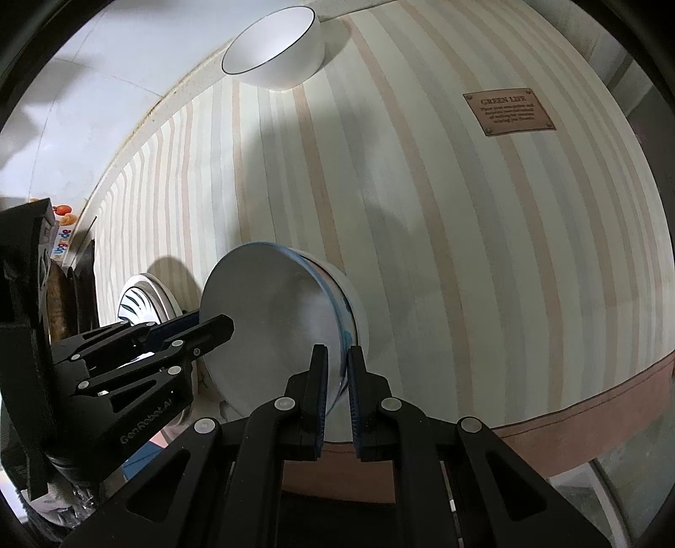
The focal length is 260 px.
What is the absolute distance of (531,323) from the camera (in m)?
0.142

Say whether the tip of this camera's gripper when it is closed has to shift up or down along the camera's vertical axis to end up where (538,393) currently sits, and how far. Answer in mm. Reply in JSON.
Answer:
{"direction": "down", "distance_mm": 45}

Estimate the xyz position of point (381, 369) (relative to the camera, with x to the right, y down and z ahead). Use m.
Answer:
(0.033, 0.063, 0.183)

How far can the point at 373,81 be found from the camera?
0.175 m

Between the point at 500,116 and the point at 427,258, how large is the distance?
0.433ft

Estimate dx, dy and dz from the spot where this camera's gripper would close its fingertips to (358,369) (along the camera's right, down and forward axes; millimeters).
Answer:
(7, -4, -33)

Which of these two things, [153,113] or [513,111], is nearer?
[513,111]

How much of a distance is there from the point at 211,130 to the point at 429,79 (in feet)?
0.792

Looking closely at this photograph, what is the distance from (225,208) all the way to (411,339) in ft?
0.679

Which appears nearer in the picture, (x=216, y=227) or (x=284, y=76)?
(x=284, y=76)

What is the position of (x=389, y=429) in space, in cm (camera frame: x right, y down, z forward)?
(1.6, 4.4, 6.9)

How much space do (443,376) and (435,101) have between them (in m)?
0.210

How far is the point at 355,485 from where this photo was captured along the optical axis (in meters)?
0.193

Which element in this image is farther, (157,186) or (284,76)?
(157,186)

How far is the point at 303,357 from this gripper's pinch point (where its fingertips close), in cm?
4.4

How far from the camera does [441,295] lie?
167mm

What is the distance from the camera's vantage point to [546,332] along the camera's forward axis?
137 mm

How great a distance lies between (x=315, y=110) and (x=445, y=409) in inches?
10.59

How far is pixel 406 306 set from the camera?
176 millimetres

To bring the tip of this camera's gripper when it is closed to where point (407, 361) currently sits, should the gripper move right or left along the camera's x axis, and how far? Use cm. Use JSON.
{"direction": "right", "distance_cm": 5.0}

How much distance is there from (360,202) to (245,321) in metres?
0.116

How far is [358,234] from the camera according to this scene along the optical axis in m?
0.186

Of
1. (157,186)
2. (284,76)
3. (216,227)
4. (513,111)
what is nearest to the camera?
(513,111)

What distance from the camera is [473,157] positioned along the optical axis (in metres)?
0.153

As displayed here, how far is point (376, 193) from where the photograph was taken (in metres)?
0.181

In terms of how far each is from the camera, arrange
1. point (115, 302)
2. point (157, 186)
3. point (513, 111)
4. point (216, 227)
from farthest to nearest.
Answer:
point (115, 302)
point (157, 186)
point (216, 227)
point (513, 111)

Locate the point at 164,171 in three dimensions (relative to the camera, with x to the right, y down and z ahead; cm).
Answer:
(-24.0, -15.6, 28.2)
